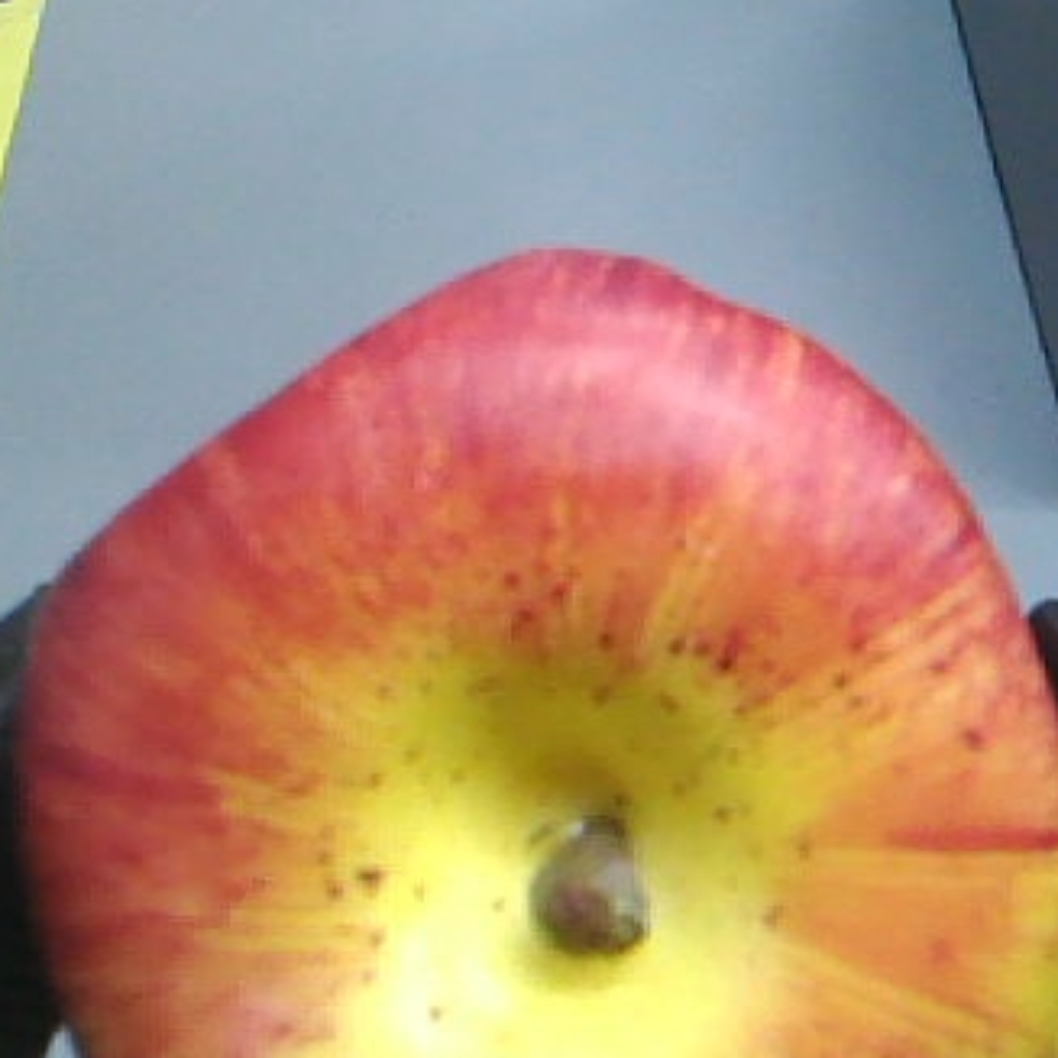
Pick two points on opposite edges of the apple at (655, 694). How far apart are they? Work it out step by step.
Physical span: about 6.8 cm
Endpoints: (27, 694), (1049, 694)
Span in pixels = 1049 - 27 = 1022 px
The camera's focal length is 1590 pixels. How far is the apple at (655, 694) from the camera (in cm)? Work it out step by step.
Distance from the camera = focal length * physical span / span in pixels = 1590 * 6.8 / 1022 = 10.6 cm
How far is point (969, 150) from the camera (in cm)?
148.8
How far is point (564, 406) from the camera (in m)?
0.105
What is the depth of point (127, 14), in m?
1.676
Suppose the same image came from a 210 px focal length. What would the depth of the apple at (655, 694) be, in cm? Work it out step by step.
Distance from the camera = focal length * physical span / span in pixels = 210 * 6.8 / 1022 = 1.4 cm
